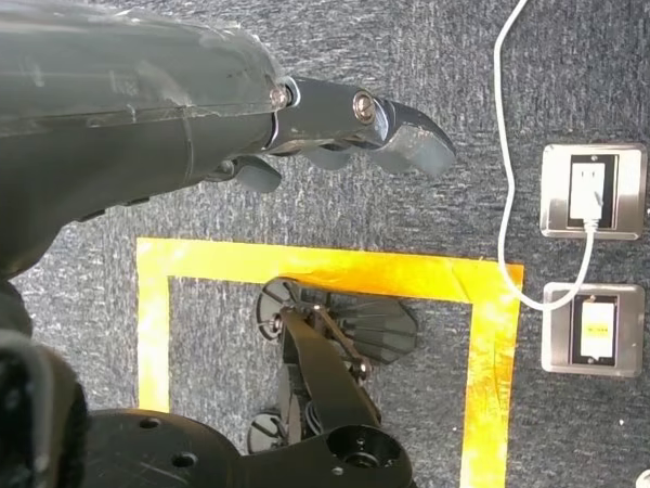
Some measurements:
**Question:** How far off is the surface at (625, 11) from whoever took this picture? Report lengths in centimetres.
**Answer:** roughly 63.0 centimetres

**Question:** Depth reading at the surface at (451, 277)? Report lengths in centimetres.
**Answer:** roughly 70.3 centimetres

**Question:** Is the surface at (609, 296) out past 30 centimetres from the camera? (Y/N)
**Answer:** Y

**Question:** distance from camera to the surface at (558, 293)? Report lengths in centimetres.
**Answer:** roughly 67.4 centimetres

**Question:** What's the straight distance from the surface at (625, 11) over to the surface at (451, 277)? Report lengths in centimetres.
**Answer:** roughly 44.5 centimetres

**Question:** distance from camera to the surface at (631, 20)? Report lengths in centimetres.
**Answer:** roughly 62.9 centimetres

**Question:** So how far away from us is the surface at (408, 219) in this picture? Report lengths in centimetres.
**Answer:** roughly 70.5 centimetres

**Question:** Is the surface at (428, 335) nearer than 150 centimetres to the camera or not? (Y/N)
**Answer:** Y

